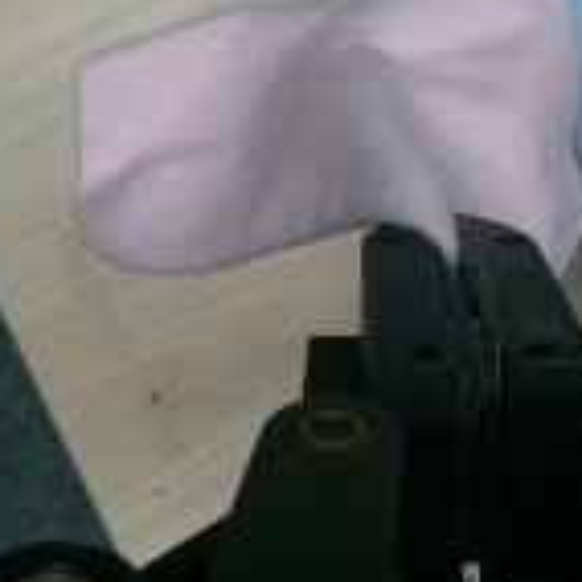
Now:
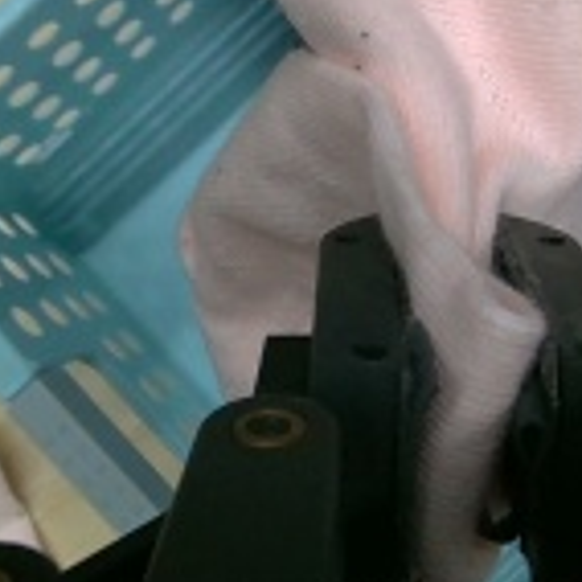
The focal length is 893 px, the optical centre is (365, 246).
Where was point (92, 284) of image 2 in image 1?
hidden
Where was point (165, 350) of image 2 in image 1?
hidden
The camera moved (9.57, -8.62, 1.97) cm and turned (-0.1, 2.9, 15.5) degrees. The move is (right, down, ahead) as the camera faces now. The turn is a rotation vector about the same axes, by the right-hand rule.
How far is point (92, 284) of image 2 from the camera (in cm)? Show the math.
Match in image 1: hidden, so can't triangulate
Depth ~ 26.3 cm
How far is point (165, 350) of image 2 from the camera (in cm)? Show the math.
Match in image 1: hidden, so can't triangulate
Depth ~ 27.3 cm
